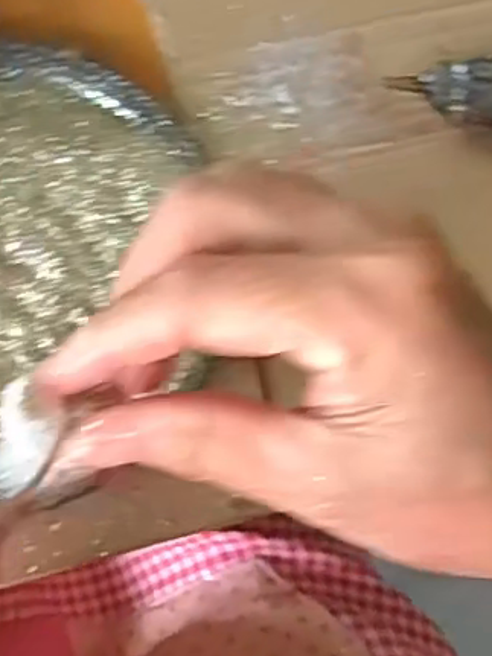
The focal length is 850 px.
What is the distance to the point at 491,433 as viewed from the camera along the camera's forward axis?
7.10 inches

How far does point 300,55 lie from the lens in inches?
17.87

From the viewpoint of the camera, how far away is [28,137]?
0.417 m

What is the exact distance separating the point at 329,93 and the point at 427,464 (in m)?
0.312

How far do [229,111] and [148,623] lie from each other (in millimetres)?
291

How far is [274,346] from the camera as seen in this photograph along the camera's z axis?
0.179 metres

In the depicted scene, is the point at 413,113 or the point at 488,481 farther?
the point at 413,113

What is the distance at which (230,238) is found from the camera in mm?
190

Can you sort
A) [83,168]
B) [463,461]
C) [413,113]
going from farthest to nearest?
[413,113] → [83,168] → [463,461]

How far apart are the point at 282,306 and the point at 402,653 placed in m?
0.342

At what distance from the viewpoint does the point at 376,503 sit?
18.6 centimetres

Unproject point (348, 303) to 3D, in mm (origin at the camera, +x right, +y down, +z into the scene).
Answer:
(19, -5, 170)

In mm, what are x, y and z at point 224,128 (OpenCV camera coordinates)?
(-11, -103, 436)

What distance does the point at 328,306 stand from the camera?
0.564 feet

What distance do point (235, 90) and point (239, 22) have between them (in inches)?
1.76

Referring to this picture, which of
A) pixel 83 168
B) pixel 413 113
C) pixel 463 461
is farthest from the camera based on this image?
pixel 413 113

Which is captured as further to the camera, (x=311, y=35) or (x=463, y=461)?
(x=311, y=35)

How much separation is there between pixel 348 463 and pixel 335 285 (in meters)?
0.039

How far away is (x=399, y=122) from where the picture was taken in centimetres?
45.7

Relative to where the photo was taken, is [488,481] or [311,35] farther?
[311,35]

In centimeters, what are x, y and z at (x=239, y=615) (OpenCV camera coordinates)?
(-0.5, 15.2, 47.0)

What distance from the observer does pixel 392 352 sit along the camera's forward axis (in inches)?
6.78

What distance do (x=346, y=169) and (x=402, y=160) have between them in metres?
0.032
